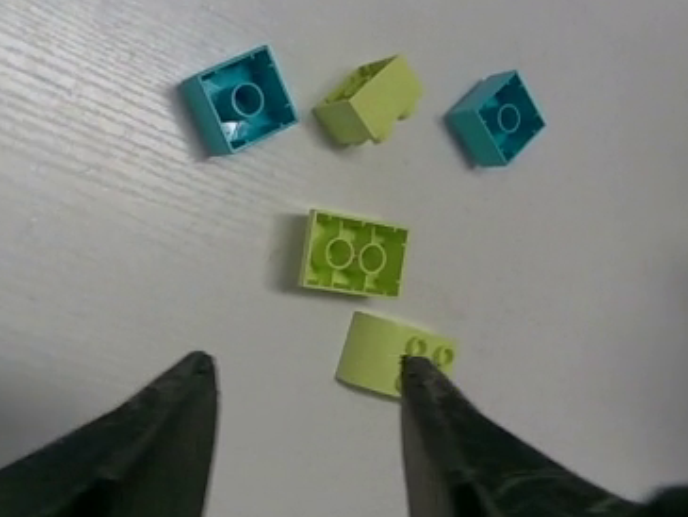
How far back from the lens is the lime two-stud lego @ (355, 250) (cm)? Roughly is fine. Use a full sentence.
The range from the camera to the lime two-stud lego @ (355, 250) is 32 cm.
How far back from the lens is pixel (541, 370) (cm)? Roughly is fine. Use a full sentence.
The range from the camera to pixel (541, 370) is 40 cm.
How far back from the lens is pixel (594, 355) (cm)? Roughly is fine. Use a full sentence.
The range from the camera to pixel (594, 355) is 42 cm.
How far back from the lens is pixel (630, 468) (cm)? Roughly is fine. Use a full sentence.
The range from the camera to pixel (630, 468) is 44 cm.
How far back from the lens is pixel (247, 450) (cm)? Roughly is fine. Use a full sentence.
The range from the camera to pixel (247, 450) is 31 cm.
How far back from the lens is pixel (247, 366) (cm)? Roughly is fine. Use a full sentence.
The range from the camera to pixel (247, 366) is 31 cm.
